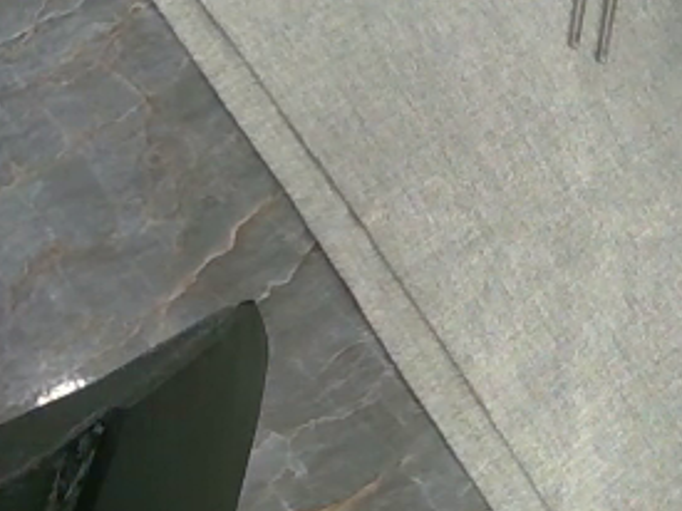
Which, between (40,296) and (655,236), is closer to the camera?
(40,296)

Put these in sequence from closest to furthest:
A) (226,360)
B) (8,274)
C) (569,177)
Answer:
1. (226,360)
2. (8,274)
3. (569,177)

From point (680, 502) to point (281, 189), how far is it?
0.600ft

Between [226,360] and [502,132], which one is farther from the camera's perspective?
[502,132]

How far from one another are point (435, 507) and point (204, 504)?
0.228 m

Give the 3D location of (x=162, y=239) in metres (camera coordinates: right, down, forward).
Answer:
(-0.057, -0.006, 0.337)

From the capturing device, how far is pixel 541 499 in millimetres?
345

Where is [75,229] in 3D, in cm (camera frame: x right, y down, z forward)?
(-8.4, -0.9, 33.4)

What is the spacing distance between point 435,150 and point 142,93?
0.330ft

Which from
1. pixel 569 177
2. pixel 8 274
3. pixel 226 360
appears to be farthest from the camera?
pixel 569 177

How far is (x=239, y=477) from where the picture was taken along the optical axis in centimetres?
14.5

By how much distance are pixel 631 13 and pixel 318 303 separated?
0.162 meters

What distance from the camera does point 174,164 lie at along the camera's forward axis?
33.9cm

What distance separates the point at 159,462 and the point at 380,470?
23.6 centimetres

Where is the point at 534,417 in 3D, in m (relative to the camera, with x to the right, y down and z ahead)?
(0.069, 0.058, 0.346)

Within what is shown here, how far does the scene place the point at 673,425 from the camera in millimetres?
350

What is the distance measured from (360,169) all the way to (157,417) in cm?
23.7

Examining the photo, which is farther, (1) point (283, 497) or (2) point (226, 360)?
(1) point (283, 497)

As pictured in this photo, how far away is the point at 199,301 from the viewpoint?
0.338 meters

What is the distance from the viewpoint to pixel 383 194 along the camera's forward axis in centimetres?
34.3

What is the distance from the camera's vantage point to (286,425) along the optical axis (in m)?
0.338

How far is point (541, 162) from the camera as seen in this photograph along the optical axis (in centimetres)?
35.2

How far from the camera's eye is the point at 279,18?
0.344 m
